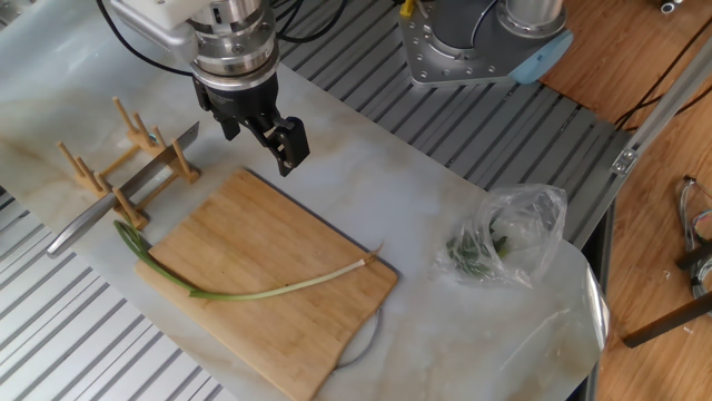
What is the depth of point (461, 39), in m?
0.969
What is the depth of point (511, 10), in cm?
81.9
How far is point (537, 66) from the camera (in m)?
0.860
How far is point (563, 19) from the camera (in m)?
0.830
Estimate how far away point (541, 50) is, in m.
0.845
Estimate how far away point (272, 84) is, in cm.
52.4
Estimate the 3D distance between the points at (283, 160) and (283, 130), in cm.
6.1
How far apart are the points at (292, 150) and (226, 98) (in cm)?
9.0
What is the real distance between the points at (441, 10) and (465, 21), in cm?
6.0
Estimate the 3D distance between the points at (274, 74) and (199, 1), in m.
0.118
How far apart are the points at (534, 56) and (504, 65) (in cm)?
6.1
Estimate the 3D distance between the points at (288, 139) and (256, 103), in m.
0.051
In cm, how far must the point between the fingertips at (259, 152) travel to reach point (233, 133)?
4.4
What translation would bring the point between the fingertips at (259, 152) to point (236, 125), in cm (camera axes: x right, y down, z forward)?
-3.0, -3.4, 0.4
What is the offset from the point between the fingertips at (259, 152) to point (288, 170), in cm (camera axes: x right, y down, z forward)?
4.1, 2.6, -3.3
